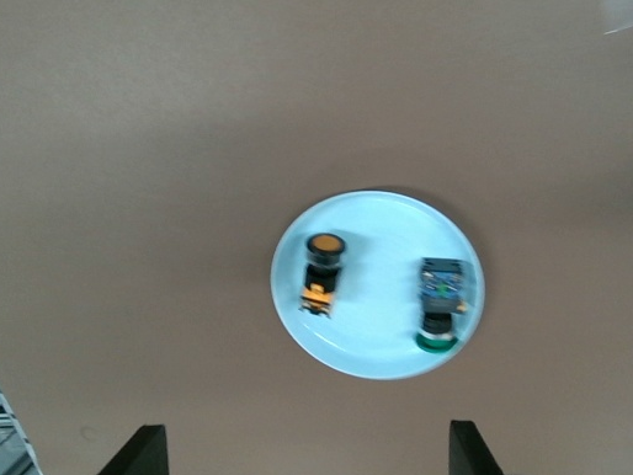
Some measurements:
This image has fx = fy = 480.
The surface at 233,389 is how far from the camera in centimetres?
=> 51.7
Give an estimate of the distance between the plate at 373,352 and the surface at 203,181. [centimetres]
=> 22.7
